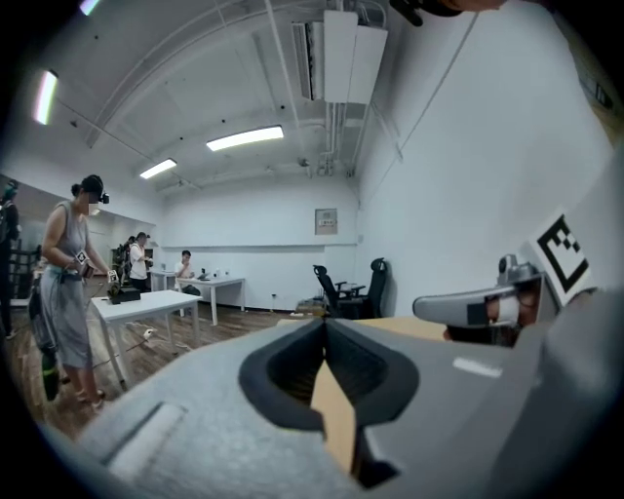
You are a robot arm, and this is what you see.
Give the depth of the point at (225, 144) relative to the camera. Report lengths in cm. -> 167.0 cm.
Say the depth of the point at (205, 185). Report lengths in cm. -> 308.0 cm.
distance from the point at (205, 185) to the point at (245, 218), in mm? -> 1643 mm.
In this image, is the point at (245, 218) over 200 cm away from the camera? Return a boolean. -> True
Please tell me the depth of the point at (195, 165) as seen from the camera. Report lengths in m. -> 2.482 m.
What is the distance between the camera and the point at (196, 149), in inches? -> 82.2 in.
